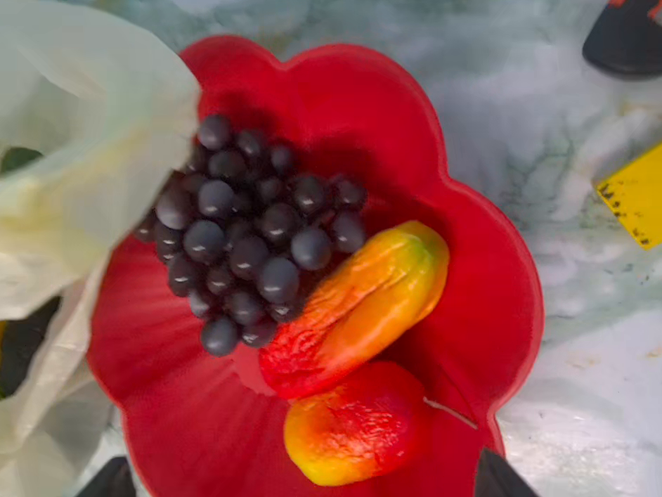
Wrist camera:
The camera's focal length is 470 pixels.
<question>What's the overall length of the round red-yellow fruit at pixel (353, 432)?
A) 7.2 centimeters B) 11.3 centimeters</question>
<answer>A</answer>
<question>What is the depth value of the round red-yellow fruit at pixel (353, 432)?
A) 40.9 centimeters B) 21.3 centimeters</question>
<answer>B</answer>
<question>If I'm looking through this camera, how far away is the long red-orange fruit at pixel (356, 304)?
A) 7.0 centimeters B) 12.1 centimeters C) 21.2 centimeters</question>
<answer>C</answer>
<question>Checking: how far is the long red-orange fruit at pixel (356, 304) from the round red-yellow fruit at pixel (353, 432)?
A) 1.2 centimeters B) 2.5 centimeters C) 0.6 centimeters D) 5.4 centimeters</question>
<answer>D</answer>
